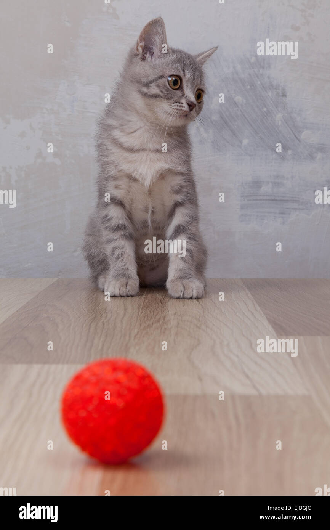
Operator: what is distance of the gray tabby kitten at column 149, row 172 to the camera
Robot: Roughly 70.4 centimetres
Operator: Find the depth of the red ball at column 115, row 413.
Robot: Roughly 41.9 centimetres
Operator: Looking at this photo, what's the depth of the spot at column 313, row 262?
Robot: Roughly 88.4 centimetres
Operator: How far away from the viewer does the spot at column 166, row 143 sit?
Robot: Roughly 72.0 centimetres
Operator: Where along the depth axis is the spot at column 24, row 126, counting from the camera?
Robot: Roughly 85.4 centimetres
Operator: is the spot at column 196, row 384 further away than 100 centimetres from cam
Return a boolean.
Robot: False
Operator: Distance of the gray tabby kitten at column 149, row 172 relative to the red ball at column 115, row 413?
Robot: Roughly 32.1 centimetres
